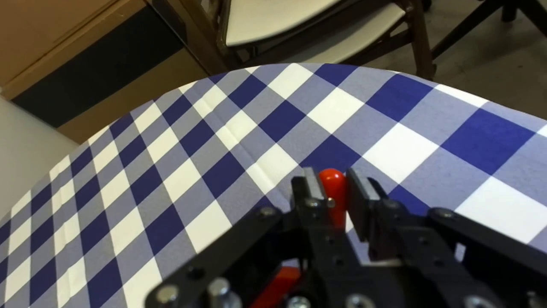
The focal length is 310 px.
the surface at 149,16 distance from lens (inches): 33
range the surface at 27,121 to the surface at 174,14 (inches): 24
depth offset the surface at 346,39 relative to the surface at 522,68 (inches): -8
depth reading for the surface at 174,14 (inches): 36
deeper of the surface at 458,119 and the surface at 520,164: surface at 458,119
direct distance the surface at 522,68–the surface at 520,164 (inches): 43
